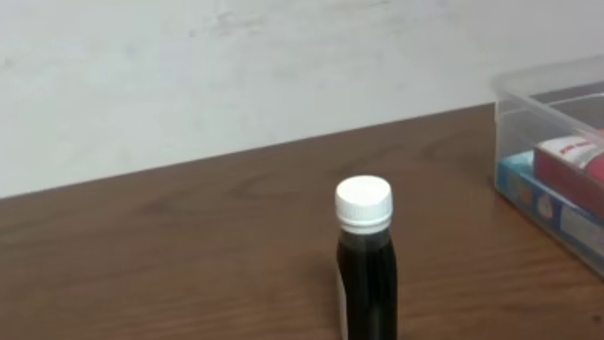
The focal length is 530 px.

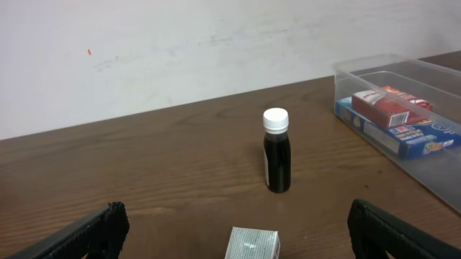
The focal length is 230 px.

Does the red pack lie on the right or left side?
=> Right.
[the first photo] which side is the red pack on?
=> Right.
